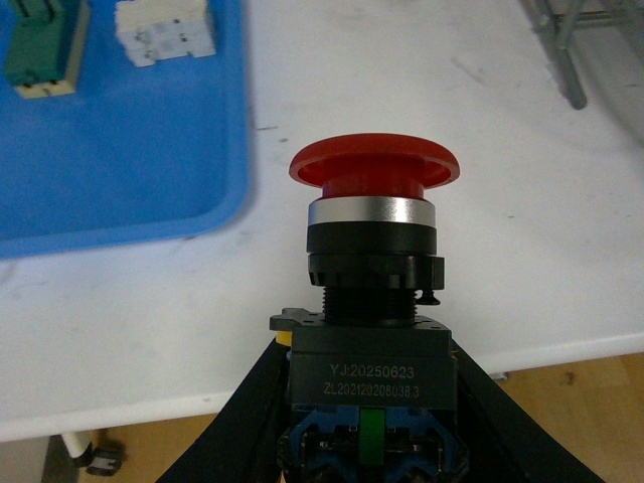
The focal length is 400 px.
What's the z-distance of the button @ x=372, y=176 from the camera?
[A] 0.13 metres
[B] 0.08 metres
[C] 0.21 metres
[B]
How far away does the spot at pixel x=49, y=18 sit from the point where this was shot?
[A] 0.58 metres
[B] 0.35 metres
[B]
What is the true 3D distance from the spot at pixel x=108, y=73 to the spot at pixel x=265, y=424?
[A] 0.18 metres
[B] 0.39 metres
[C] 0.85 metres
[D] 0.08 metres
[B]
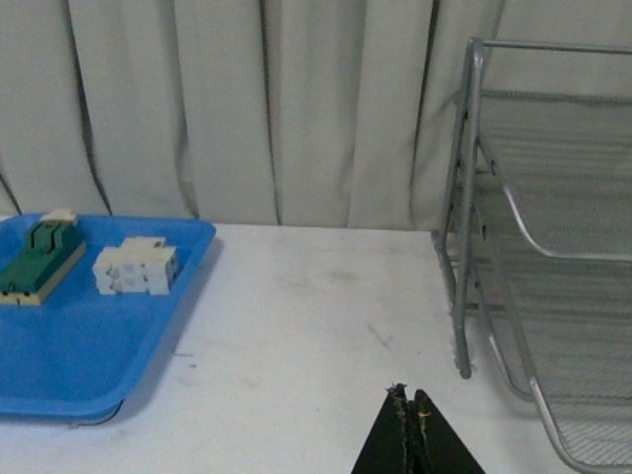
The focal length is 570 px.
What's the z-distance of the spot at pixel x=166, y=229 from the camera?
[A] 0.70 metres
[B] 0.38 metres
[A]
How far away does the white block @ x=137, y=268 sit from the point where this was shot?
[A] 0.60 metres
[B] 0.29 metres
[A]
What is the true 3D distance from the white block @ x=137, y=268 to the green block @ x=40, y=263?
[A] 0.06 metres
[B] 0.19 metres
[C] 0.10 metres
[C]
